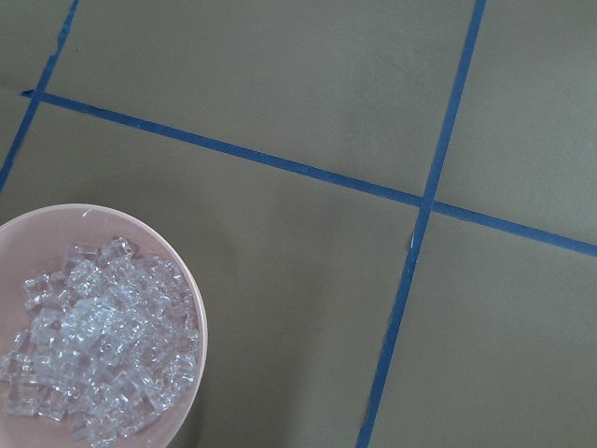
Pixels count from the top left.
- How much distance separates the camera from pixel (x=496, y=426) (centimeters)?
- roughly 36.8 cm
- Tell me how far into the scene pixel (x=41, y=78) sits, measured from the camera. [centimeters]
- roughly 44.2 cm
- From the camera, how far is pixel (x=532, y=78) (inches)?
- roughly 16.4 in
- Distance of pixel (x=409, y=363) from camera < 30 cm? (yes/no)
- no
